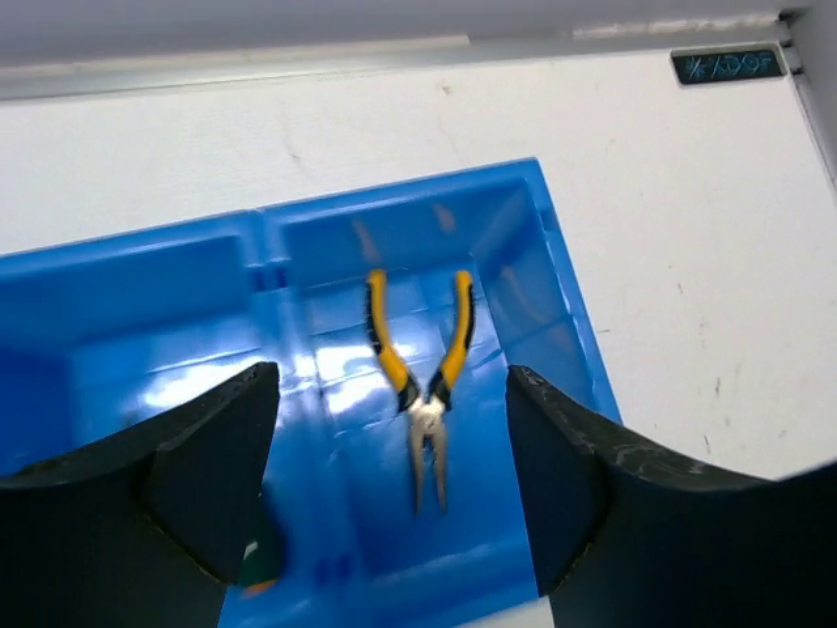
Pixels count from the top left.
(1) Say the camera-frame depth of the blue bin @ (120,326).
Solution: 32 centimeters
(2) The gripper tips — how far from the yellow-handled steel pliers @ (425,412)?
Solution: 19 centimeters
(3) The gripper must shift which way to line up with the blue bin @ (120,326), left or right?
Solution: Left
